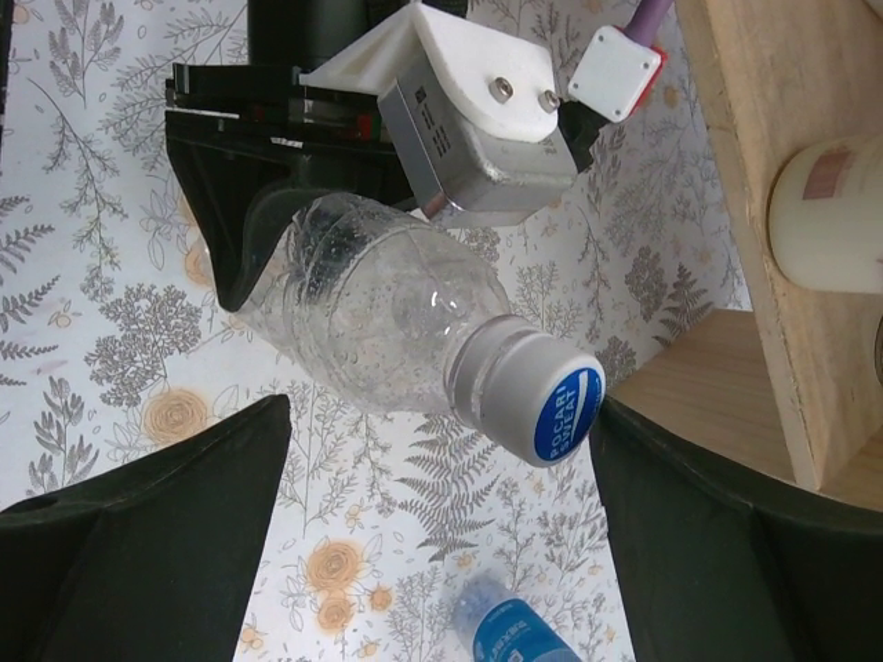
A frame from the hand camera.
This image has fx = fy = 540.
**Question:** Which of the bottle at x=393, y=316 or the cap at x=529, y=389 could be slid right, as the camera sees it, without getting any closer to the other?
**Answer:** the cap

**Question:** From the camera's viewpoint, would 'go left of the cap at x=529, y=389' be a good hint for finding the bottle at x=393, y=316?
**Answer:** yes

